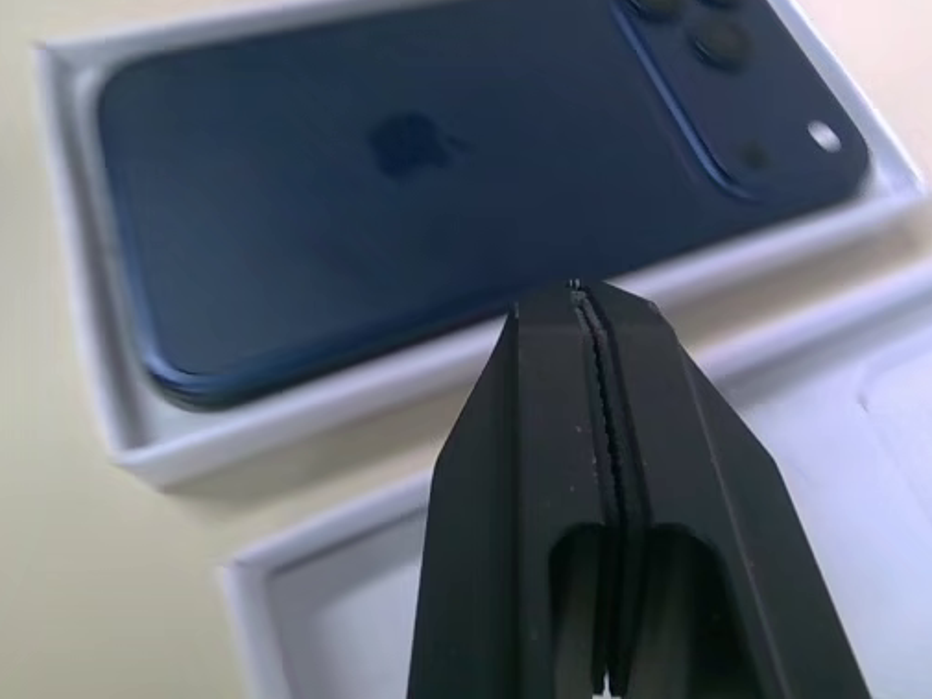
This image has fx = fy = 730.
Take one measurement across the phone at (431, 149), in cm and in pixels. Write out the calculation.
Physical span ≈ 15.5 cm
Edge pixels: (122, 252), (786, 31)
Span in pixels = √((786 - 122)² + (252 - 31)²) = 700 px
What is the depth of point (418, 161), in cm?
14.6
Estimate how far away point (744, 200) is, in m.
0.15
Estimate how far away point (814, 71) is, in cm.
17.4
